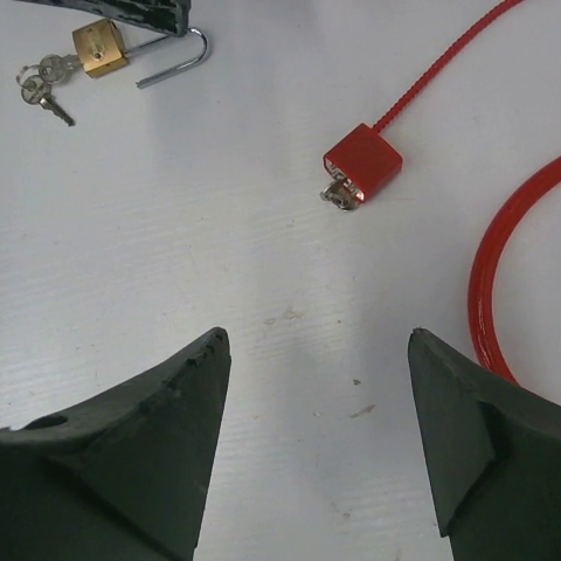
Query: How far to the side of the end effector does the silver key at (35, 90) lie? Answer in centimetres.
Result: It's 18.4 centimetres left.
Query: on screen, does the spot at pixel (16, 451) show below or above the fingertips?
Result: The spot at pixel (16, 451) appears below the fingertips in the photo.
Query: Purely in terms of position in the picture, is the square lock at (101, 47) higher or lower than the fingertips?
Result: The square lock at (101, 47) is higher in the picture.
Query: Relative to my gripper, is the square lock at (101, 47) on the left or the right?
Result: Left, I think.
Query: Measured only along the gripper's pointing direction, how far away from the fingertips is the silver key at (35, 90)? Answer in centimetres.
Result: That'd be 19.7 centimetres.
